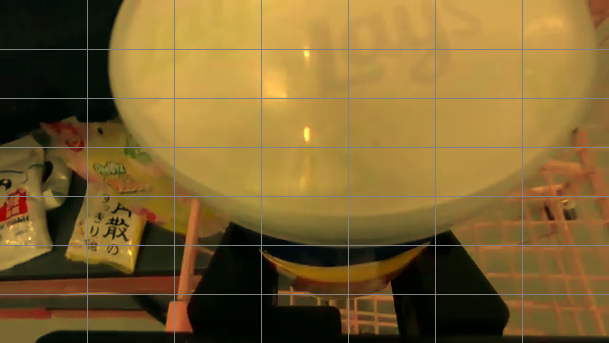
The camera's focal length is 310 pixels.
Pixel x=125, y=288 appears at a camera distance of 47 centimeters.
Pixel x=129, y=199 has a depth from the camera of 38 centimeters.
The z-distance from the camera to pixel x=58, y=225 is 53 centimeters.
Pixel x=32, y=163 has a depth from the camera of 54 centimeters.
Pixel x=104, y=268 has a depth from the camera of 47 centimeters.
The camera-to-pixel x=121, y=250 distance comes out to 46 centimeters.
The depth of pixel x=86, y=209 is 49 centimeters.
